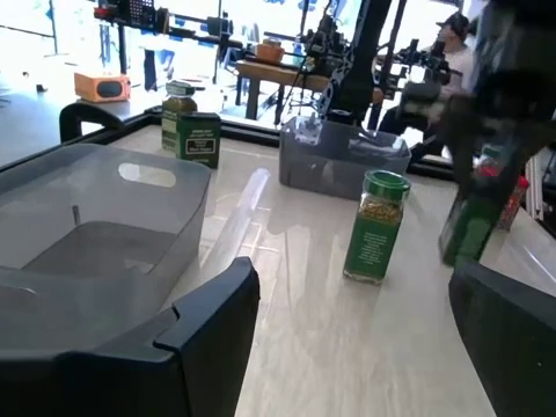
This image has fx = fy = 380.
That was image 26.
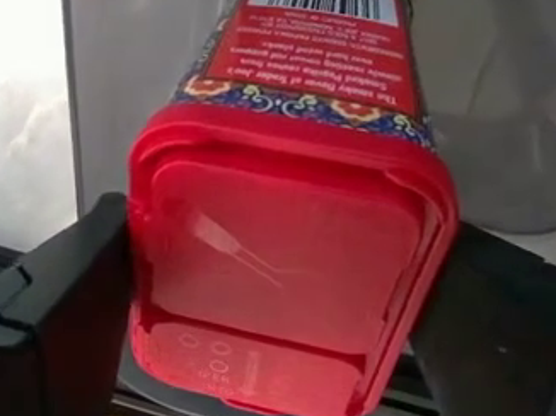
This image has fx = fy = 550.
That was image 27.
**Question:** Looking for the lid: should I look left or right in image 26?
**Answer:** Right.

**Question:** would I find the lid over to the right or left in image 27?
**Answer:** Left.

